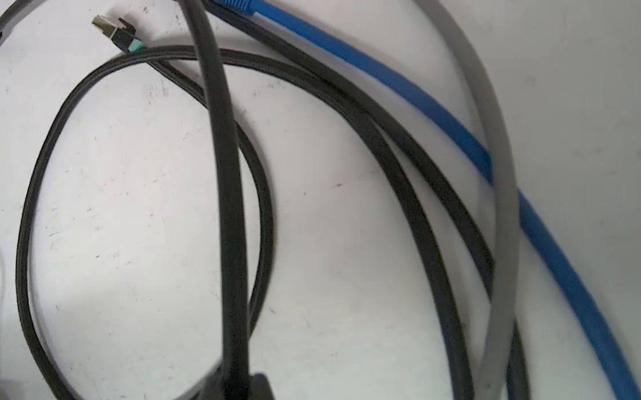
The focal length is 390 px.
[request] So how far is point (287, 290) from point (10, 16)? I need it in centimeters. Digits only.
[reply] 27.8
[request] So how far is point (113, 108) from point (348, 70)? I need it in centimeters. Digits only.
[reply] 14.0
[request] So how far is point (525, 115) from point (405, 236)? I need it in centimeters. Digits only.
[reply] 5.6
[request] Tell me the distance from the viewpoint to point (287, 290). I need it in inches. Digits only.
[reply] 6.7
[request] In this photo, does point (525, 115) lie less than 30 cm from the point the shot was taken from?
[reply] Yes
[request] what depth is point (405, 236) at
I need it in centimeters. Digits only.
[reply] 15.7
